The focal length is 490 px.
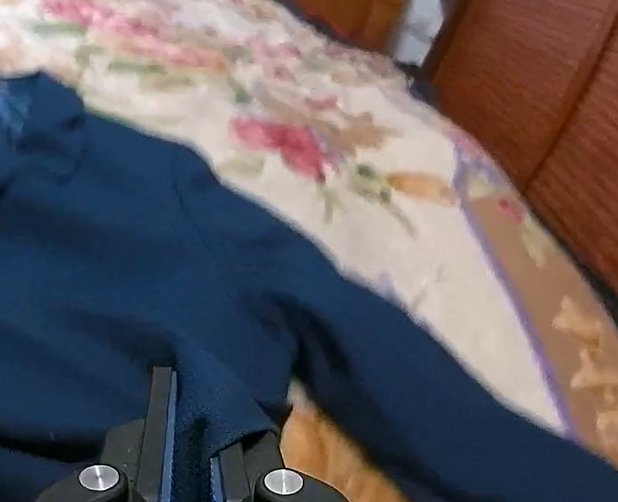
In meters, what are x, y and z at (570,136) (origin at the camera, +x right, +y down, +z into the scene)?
(0.515, -0.211, 0.833)

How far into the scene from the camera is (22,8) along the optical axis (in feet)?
2.033

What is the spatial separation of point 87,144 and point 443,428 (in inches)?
11.94

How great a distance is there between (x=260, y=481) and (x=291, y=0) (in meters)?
1.601

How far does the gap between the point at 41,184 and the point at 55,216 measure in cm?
2.5

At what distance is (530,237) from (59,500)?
1.924 ft

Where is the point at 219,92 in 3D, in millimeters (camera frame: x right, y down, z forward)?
(-111, -208, 614)

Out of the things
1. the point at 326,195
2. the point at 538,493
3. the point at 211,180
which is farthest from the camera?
the point at 326,195

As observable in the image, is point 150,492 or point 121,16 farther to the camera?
point 121,16

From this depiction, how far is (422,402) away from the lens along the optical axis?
0.850 ft

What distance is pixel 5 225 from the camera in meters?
0.232

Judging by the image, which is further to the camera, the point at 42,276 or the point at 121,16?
the point at 121,16

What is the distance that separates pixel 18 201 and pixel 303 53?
39.58 inches

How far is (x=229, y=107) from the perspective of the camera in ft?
1.906

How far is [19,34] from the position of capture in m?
0.520

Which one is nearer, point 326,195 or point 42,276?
point 42,276

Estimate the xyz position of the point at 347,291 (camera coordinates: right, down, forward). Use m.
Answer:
(0.023, 0.024, 0.290)

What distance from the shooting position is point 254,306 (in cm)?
25.9

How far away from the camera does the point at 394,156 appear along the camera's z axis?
0.651 meters

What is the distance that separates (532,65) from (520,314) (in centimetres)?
81.7

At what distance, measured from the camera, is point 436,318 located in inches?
15.72

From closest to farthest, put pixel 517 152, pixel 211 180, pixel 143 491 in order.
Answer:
pixel 143 491 < pixel 211 180 < pixel 517 152

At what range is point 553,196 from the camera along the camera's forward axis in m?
0.843
